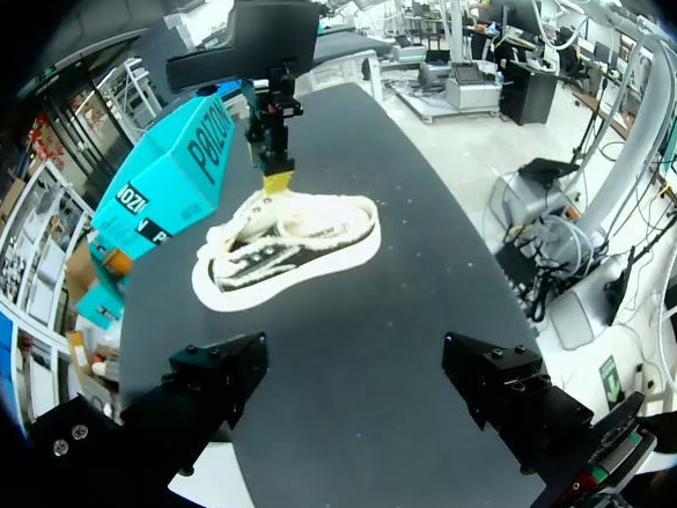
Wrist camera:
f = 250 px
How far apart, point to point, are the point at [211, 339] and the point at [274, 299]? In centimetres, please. Approximately 11.4 cm
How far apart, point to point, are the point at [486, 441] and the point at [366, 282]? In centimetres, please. Approximately 23.2 cm
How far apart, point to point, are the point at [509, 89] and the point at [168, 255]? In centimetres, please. Approximately 241.8 cm
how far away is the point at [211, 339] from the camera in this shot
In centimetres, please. Approximately 29.2 cm
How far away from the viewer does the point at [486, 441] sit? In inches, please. Approximately 6.2 in
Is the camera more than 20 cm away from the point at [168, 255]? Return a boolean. True
